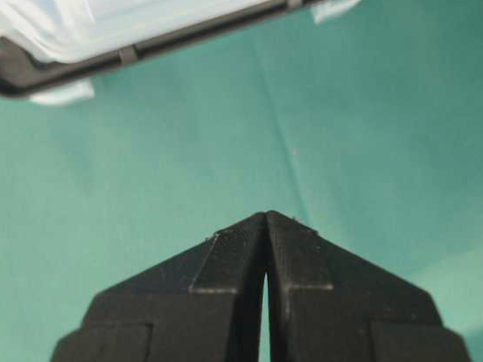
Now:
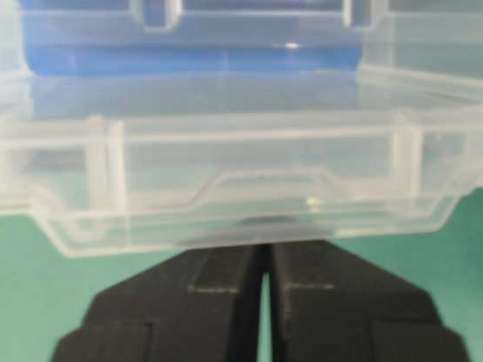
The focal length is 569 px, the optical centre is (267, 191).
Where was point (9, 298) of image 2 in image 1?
[79, 284]
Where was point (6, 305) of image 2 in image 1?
[78, 292]
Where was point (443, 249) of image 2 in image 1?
out of view
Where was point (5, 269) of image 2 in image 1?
[68, 256]
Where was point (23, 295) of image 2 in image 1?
[91, 278]
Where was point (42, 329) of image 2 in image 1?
hidden
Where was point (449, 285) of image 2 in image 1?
out of view
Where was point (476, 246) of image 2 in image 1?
out of view
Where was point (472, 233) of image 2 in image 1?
out of view
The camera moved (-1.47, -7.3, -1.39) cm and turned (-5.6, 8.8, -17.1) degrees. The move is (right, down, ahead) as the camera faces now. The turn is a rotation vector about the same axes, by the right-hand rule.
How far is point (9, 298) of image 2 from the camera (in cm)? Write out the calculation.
Same point in image 1: (79, 284)
Lens distortion: small
Without the rotation = (79, 284) rotated by (5.6, -8.8, 17.1) degrees = (-34, 156)
Disparity in y = 156 - 298 = -142 px
Pixels from centre = 156 - 191 = -35 px
Depth = (focal length * move down - pixels from centre * move ahead) / disparity = (569 * (-7.3) - (-35) * (-1.39)) / (-142) = (-4153.7 - 48.65) / (-142) = -4202.35 / (-142) = 29.6 cm
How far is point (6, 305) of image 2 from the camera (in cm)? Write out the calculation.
Same point in image 1: (78, 292)
Lens distortion: small
Without the rotation = (78, 292) rotated by (5.6, -8.8, 17.1) degrees = (-37, 164)
Disparity in y = 164 - 305 = -141 px
Pixels from centre = 164 - 191 = -27 px
Depth = (focal length * move down - pixels from centre * move ahead) / disparity = (569 * (-7.3) - (-27) * (-1.39)) / (-141) = (-4153.7 - 37.53) / (-141) = -4191.23 / (-141) = 29.7 cm
